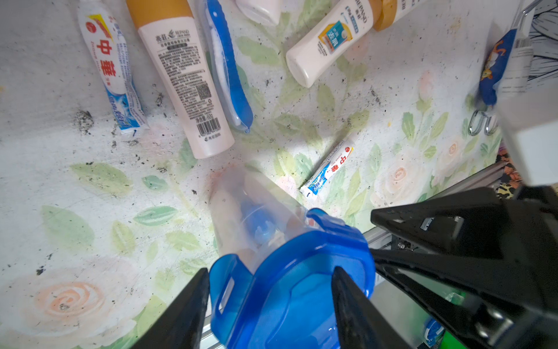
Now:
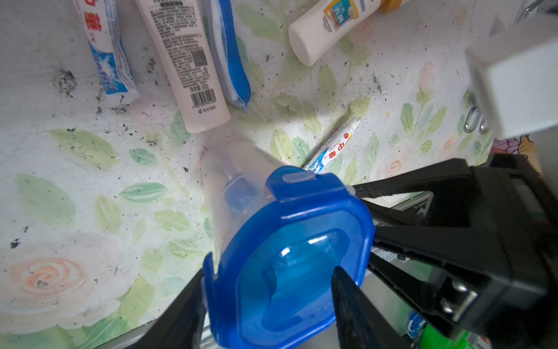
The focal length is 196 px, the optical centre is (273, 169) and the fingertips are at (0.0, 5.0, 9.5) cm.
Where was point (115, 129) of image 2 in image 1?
[129, 159]
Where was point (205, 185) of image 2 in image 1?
[213, 206]
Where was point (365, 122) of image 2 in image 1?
[366, 134]
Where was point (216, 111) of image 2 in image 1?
[220, 137]
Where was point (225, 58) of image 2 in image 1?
[227, 88]
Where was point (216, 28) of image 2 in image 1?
[218, 62]
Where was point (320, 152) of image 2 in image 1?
[323, 166]
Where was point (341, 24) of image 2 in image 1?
[336, 47]
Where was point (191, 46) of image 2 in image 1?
[196, 81]
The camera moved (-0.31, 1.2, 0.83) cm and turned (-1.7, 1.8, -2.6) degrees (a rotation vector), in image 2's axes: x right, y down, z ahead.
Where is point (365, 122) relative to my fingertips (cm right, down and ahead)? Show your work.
Same point in image 1: (366, 134)
Lens distortion: small, but non-square pixels can throw off triangulation
Depth by eye ≈ 27.6 cm
Right of the camera ≈ 13.1 cm
Down from the camera ≈ -6.1 cm
From the fingertips = (right, down, depth) - fingertips = (13.1, -6.1, 27.6) - (0.0, 5.0, 9.5) = (13.1, -11.1, 18.1) cm
Is that point where the fingertips would close? no
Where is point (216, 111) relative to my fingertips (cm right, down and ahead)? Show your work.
Same point in image 1: (220, 137)
Lens distortion: small
Corrected for the turn = (220, 137) rotated by (1.7, -1.8, 2.6) degrees = (215, 128)
Shift in y = 128 - 111 = 17 px
Pixels from centre = 128 - 169 = -41 px
Depth = (focal length × move down - pixels from centre × move ahead) / shift = (196 × 1.2 - (-41) × 0.83) / 17 = (235.2 - (-34.03)) / 17 = 269.23 / 17 = 15.8 cm
Right of the camera ≈ -4.6 cm
Down from the camera ≈ -4.4 cm
From the fingertips = (right, down, depth) - fingertips = (-4.6, -4.4, 15.8) - (0.0, 5.0, 9.5) = (-4.6, -9.4, 6.3) cm
Is that point where the fingertips would close? no
